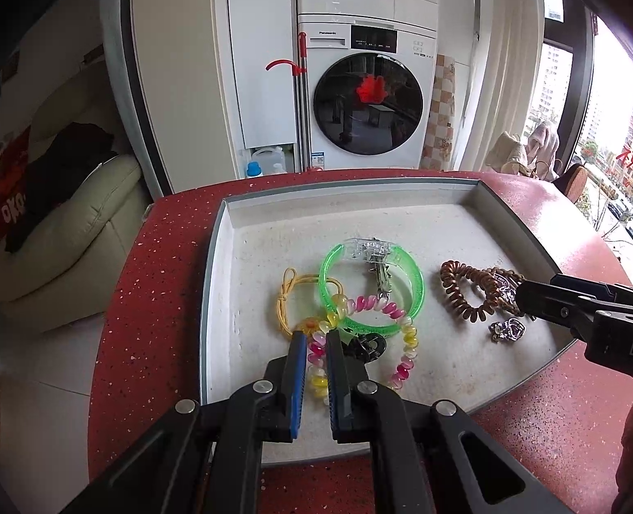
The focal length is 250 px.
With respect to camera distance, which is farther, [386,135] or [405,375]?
[386,135]

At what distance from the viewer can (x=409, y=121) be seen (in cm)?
99.8

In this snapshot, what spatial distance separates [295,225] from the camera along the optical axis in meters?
0.237

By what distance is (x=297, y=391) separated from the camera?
0.075 meters

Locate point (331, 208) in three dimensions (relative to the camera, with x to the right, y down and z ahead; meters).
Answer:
(0.015, -0.048, 0.244)

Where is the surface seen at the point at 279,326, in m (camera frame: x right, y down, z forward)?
(-0.025, 0.046, 0.163)

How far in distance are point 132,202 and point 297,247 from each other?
0.809 meters

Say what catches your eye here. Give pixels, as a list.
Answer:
- cream sofa [69, 223]
- green bangle [418, 289]
- yellow cord [288, 300]
- pink-and-yellow coil bracelet [409, 346]

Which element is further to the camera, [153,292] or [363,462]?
[153,292]

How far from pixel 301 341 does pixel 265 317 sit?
0.072 m

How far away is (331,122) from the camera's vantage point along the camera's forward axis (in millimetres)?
977

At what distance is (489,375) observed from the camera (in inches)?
5.10

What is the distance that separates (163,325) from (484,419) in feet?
0.804

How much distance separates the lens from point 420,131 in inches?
41.09

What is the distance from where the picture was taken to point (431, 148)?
115.1 centimetres

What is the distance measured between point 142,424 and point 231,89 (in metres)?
1.065

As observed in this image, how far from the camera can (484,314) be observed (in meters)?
0.147

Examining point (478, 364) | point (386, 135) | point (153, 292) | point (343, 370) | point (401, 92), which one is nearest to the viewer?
point (343, 370)
